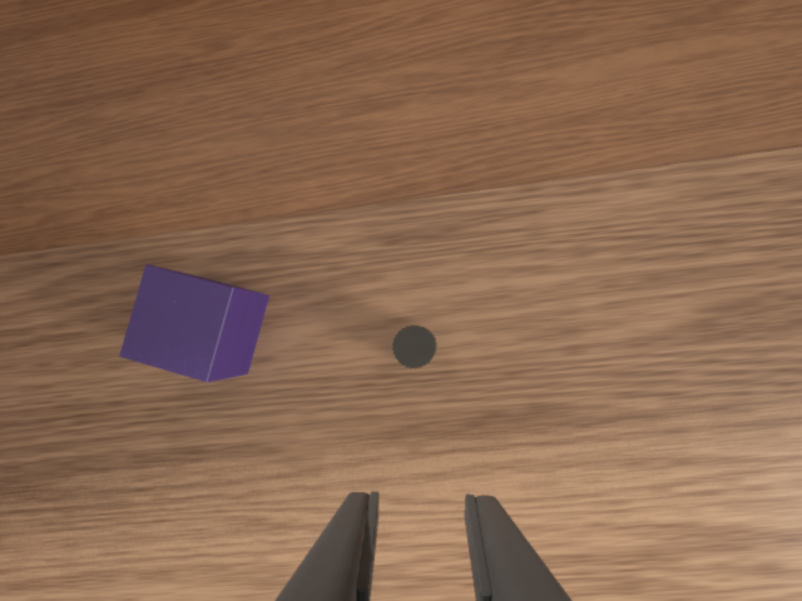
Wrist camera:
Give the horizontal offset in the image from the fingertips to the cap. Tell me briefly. 0.002 m left, approximately.
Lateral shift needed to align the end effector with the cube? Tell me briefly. 0.101 m left or so.
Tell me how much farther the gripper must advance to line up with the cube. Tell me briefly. 0.103 m forward.
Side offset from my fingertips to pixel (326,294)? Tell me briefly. Roughly 0.049 m left.
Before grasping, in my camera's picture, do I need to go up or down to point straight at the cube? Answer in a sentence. It's up.
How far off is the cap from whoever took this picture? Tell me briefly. Maybe 0.221 m.
